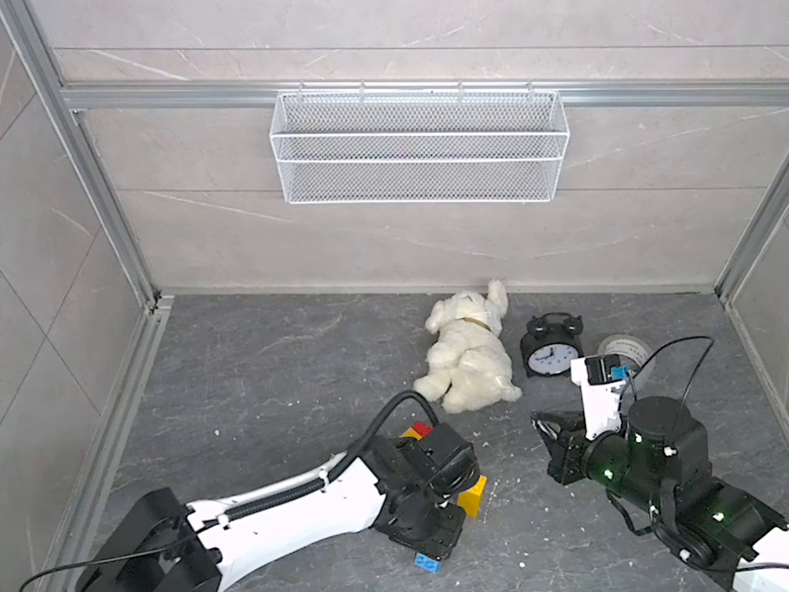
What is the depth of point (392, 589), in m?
0.861
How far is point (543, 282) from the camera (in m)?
1.257
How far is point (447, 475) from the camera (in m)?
0.673
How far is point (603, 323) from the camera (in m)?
1.183
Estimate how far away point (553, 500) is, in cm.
94.6
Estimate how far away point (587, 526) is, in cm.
92.2
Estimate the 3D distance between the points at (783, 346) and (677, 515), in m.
0.705
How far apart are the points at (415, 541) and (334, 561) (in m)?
0.202
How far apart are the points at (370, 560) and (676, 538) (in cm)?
46.5
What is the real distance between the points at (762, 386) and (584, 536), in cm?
51.0
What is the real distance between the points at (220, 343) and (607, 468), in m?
0.771
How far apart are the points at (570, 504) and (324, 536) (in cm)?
51.8
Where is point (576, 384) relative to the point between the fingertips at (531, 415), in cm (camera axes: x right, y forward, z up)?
3.5, -7.9, 4.5
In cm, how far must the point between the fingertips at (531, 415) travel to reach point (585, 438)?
10.5
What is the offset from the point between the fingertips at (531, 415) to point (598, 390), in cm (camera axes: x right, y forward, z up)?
5.4, -9.9, 3.9
